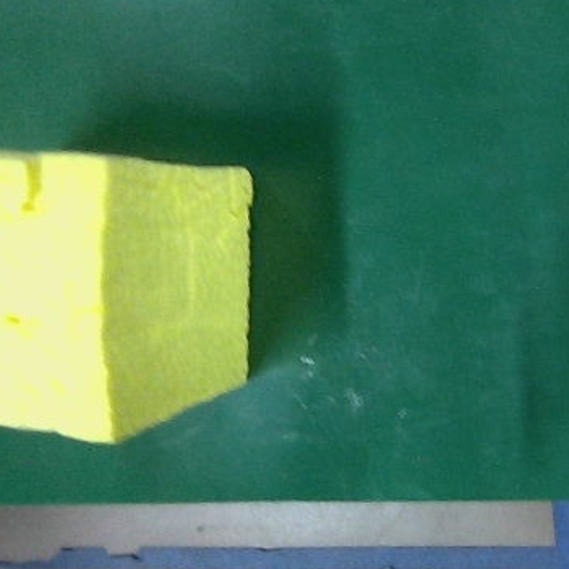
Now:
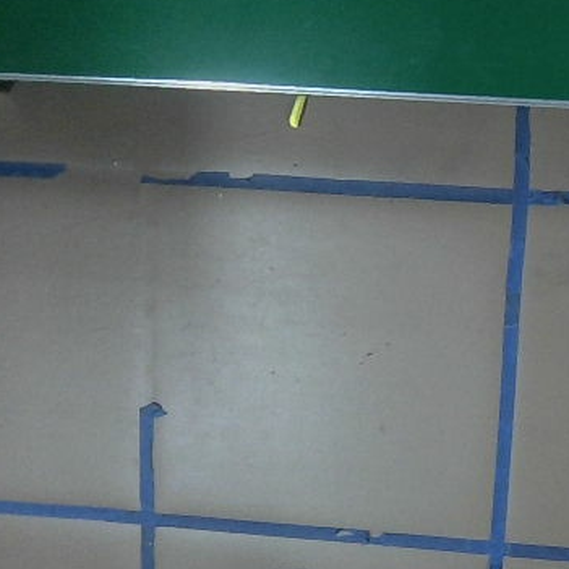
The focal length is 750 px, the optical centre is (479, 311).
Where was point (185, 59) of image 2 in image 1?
out of view
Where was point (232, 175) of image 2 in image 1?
[111, 552]
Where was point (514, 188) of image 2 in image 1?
[558, 545]
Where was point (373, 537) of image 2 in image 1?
out of view
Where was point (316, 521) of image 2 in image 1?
out of view
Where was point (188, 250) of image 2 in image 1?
out of view
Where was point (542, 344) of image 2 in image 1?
out of view
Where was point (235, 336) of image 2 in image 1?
out of view
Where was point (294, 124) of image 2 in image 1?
hidden
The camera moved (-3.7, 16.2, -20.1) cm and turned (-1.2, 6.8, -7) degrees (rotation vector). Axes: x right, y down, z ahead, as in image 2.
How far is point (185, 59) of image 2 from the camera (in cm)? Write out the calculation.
Same point in image 1: out of view, so can't triangulate
Estimated depth ~ 41.1 cm
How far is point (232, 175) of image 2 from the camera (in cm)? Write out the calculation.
Same point in image 1: (111, 552)
Lens distortion: small
Without the rotation = (111, 552) rotated by (1.2, -6.8, 7) degrees = (-32, 496)
Disparity in y = 496 - 175 = 321 px
Pixels from centre = 496 - 311 = 185 px
Depth = (focal length * move down - pixels from centre * move ahead) / disparity = (750 * 16.2 - 185 * (-20.1)) / 321 = (12150 - (-3718.5)) / 321 = 15868.5 / 321 = 49.4 cm
